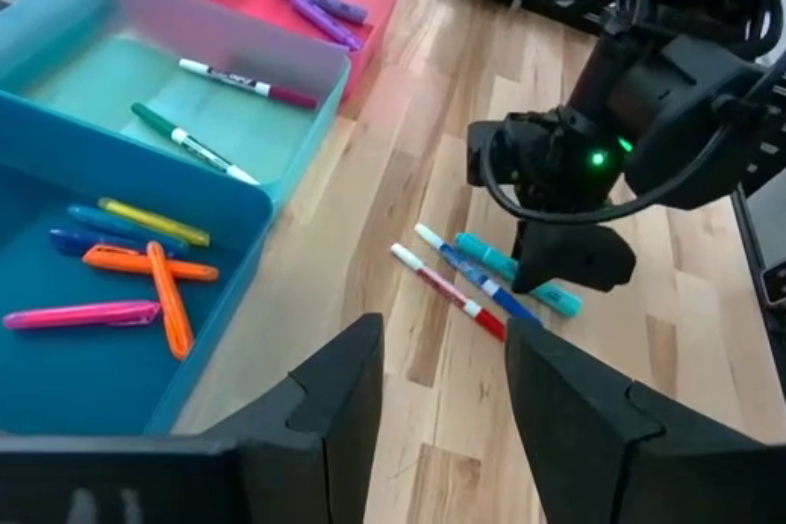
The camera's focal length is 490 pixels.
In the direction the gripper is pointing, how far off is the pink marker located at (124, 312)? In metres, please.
0.191 m.
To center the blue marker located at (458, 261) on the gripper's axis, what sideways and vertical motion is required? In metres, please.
Right by 0.031 m, then down by 0.094 m.
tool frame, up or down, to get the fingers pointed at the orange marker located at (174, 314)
Down.
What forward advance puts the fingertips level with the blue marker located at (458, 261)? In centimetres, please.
30.0 cm.
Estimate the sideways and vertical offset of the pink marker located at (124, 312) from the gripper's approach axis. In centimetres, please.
Left by 19.7 cm, then down by 8.9 cm.
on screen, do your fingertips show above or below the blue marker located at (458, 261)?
Below.
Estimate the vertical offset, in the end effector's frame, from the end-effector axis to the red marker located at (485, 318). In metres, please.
Down by 0.129 m.
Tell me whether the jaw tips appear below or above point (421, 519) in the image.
Above.
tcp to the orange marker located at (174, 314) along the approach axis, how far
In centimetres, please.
19.8 cm.
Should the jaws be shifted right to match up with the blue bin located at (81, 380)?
No.
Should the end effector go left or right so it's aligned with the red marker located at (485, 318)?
Right.
